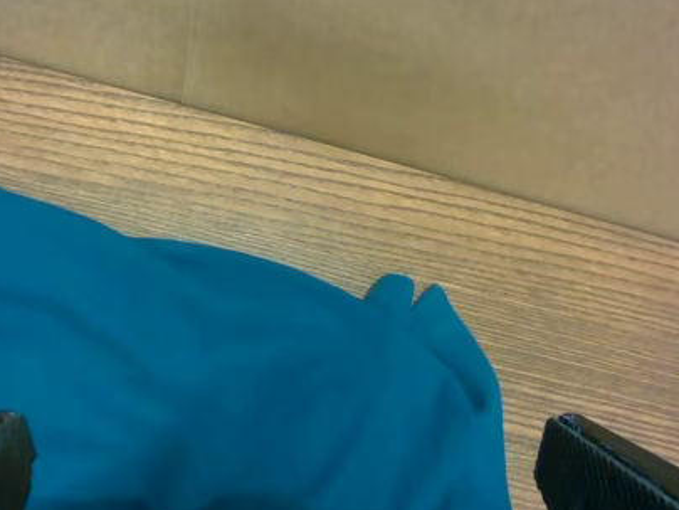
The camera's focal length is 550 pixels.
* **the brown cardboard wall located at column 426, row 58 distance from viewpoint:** 0.313 m
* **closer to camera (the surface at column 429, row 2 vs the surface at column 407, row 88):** The surface at column 429, row 2
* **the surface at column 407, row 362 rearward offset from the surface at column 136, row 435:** 0.058 m
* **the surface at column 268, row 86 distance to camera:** 0.341 m
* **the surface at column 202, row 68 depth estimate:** 0.331 m
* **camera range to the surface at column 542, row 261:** 0.394 m
